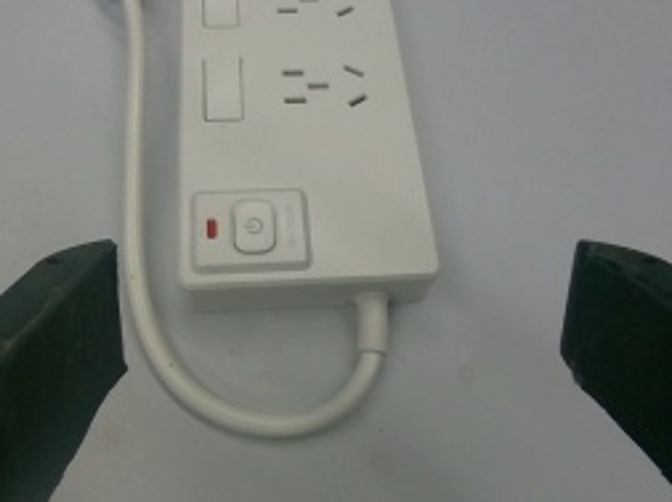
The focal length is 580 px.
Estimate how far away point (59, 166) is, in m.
0.224
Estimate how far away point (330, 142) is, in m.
0.206
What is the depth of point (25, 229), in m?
0.212
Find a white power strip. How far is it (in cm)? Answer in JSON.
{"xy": [306, 232], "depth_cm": 19.0}
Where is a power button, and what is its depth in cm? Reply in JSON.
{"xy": [253, 213], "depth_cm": 19.0}
